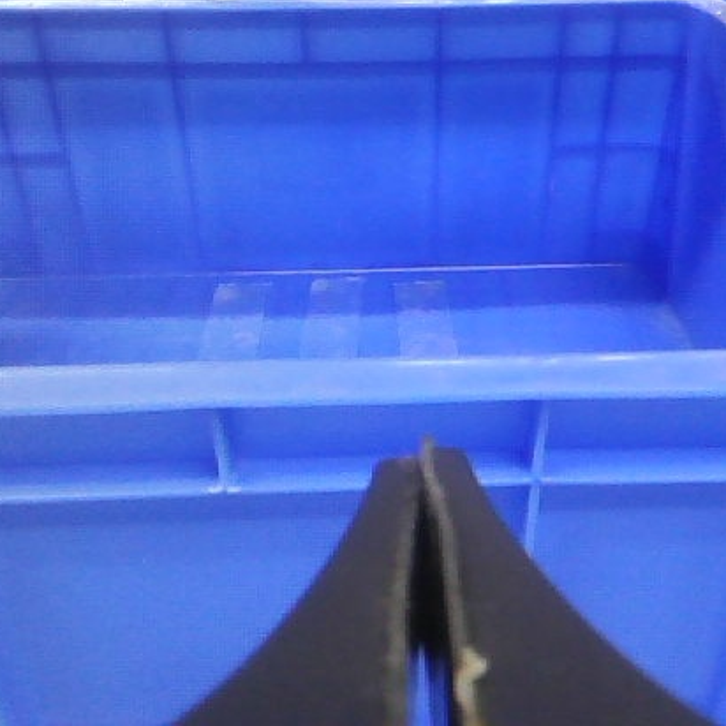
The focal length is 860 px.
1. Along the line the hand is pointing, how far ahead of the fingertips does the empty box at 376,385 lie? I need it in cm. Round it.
~5 centimetres.
